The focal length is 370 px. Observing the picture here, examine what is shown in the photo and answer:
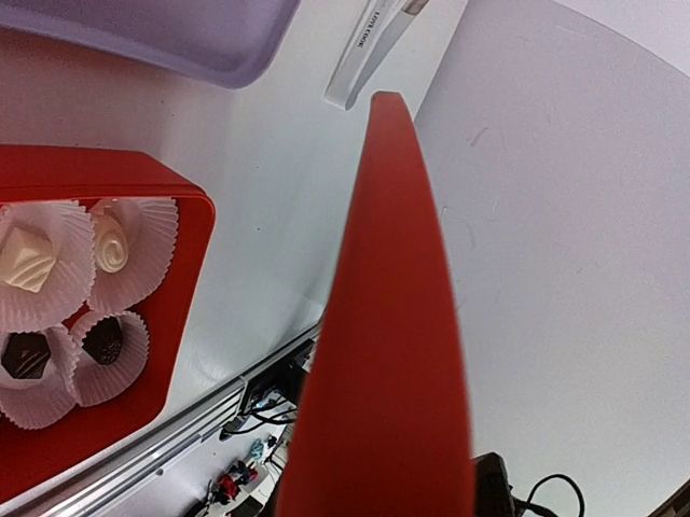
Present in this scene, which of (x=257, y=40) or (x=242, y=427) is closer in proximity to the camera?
(x=257, y=40)

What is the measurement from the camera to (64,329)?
0.167m

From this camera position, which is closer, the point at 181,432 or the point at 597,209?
the point at 181,432

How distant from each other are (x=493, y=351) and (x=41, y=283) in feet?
2.239

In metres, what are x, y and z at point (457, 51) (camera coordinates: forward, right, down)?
(0.570, 0.223, -0.364)

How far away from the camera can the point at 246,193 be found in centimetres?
30.7

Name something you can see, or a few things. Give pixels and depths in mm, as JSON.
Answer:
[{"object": "lavender tray", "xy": [161, 26], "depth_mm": 151}]

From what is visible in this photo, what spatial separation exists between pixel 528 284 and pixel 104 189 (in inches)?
25.25

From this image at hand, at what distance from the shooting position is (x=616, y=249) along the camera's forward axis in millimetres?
508

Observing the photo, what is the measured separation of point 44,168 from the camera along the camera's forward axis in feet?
0.367

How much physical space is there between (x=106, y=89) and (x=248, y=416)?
56.5 cm

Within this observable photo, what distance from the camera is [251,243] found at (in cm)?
35.7

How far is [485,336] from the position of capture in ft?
2.080

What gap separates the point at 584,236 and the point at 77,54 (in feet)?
2.258

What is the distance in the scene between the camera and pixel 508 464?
0.641 metres

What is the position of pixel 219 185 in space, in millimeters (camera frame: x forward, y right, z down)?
(270, -88, -51)

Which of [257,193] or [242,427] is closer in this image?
[257,193]

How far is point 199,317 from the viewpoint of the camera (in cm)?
33.9
